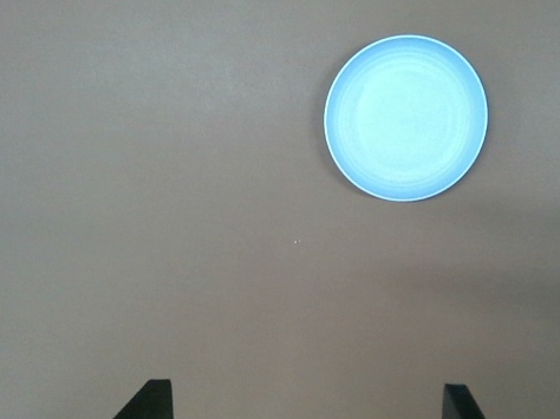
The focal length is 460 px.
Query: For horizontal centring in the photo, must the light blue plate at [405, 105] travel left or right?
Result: left
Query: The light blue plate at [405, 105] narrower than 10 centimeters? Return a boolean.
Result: False
